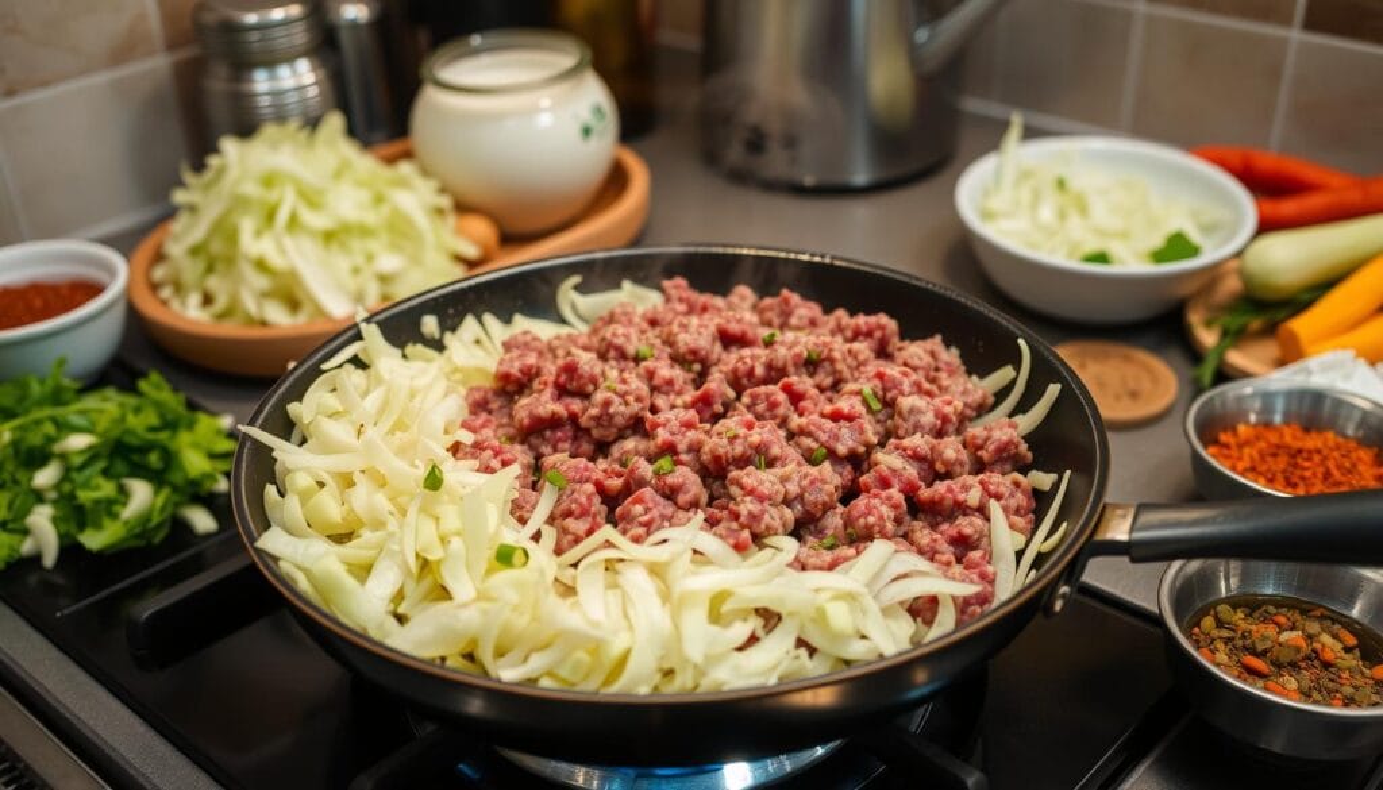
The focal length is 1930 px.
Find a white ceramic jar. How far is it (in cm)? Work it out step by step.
Position in the image: (516, 126)
Edge pixels: (434, 54), (593, 195)
Size in the image = sqrt((593 - 434)**2 + (195 - 54)**2) = 213 px
True size ~ 10.6 cm
Distance from the camera = focal length * true size / size in the image = 1930 * 10.6 / 213 = 96.0 cm
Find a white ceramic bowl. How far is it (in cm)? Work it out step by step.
Position in the image: (1096, 280)
Edge pixels: (971, 246), (1256, 216)
Size in the image = sqrt((1256 - 971)**2 + (246 - 216)**2) = 287 px
True size ~ 13.3 cm
Distance from the camera = focal length * true size / size in the image = 1930 * 13.3 / 287 = 89.4 cm
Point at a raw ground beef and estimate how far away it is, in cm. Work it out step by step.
Position in the image: (755, 432)
Edge pixels: (469, 390), (1025, 465)
Size in the image = sqrt((1025 - 469)**2 + (465 - 390)**2) = 561 px
True size ~ 20.7 cm
Distance from the camera = focal length * true size / size in the image = 1930 * 20.7 / 561 = 71.2 cm
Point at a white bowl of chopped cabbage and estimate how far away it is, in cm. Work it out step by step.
Position in the image: (1101, 224)
Edge pixels: (958, 211), (1251, 232)
Size in the image = sqrt((1251 - 958)**2 + (232 - 211)**2) = 294 px
True size ~ 14.0 cm
Distance from the camera = focal length * true size / size in the image = 1930 * 14.0 / 294 = 91.9 cm
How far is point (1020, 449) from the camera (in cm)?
70.7
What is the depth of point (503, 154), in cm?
94.6
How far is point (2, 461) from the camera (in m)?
0.791
